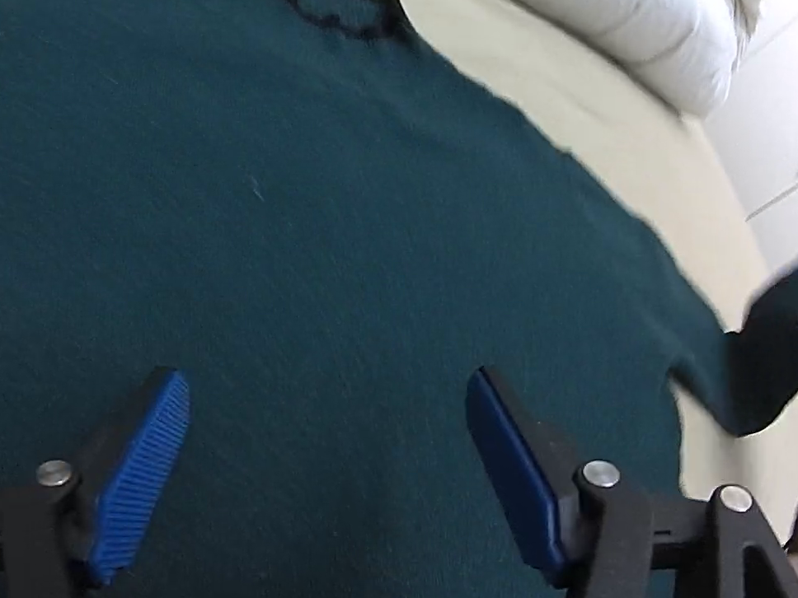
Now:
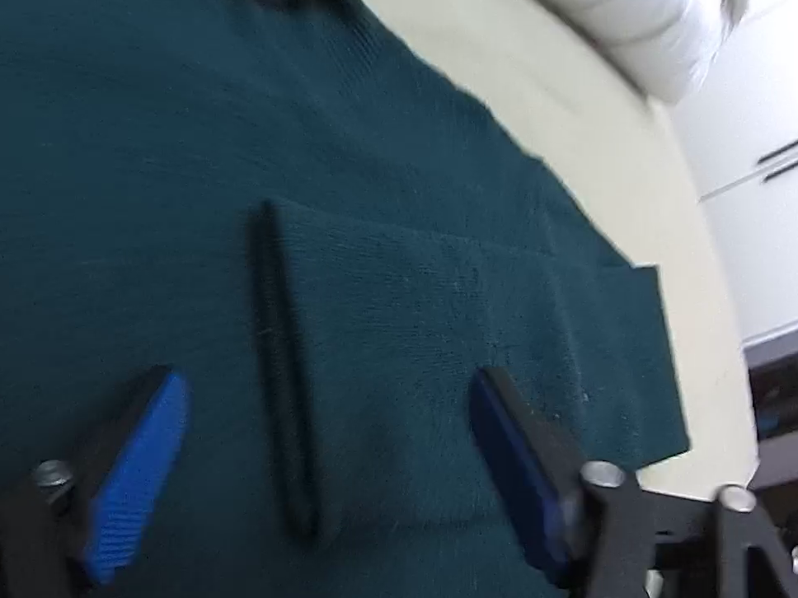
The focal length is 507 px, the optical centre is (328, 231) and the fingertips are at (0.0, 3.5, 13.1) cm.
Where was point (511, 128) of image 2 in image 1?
[542, 127]
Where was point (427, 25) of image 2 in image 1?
[470, 50]
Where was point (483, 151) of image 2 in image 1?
[519, 142]
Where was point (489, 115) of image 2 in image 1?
[521, 115]
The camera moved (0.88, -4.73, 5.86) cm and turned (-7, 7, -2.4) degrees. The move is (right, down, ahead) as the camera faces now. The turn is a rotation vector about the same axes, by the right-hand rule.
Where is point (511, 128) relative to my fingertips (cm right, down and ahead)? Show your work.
Match in image 1: (542, 127)
Lens distortion: large, but it has little effect on this depth
With the camera's turn undone = (542, 127) rotated by (7, -7, 2.4) degrees = (483, 74)
Shift in y = 74 − 128 = -54 px
Pixels from centre = 74 − 231 = -157 px
Depth = (focal length × move down − pixels from centre × move ahead) / shift = (507 × (-4.73) − (-157) × 5.86) / (-54) = (-2398.11 − (-920.02)) / (-54) = -1478.09 / (-54) = 27.4 cm
Right of the camera ≈ 10.6 cm
Down from the camera ≈ -6.0 cm
Offset = (right, down, depth) − fingertips = (10.6, -6.0, 27.4) − (0.0, 3.5, 13.1) = (10.6, -9.5, 14.3) cm
Would closing now pinch that exact spot? no
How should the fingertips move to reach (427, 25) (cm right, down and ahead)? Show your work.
Match in image 1: (470, 50)
Lens distortion: large, but it has little effect on this depth
With the camera's turn undone = (470, 50) rotated by (7, -7, 2.4) degrees = (419, -12)
Shift in y = -12 − 25 = -37 px
Pixels from centre = -12 − 231 = -243 px
Depth = (focal length × move down − pixels from centre × move ahead) / shift = (507 × (-4.73) − (-243) × 5.86) / (-37) = (-2398.11 − (-1423.98)) / (-37) = -974.13 / (-37) = 26.3 cm
Right of the camera ≈ 5.6 cm
Down from the camera ≈ -11.5 cm
Offset = (right, down, depth) − fingertips = (5.6, -11.5, 26.3) − (0.0, 3.5, 13.1) = (5.6, -15.0, 13.2) cm
Would closing now pinch that exact spot? no
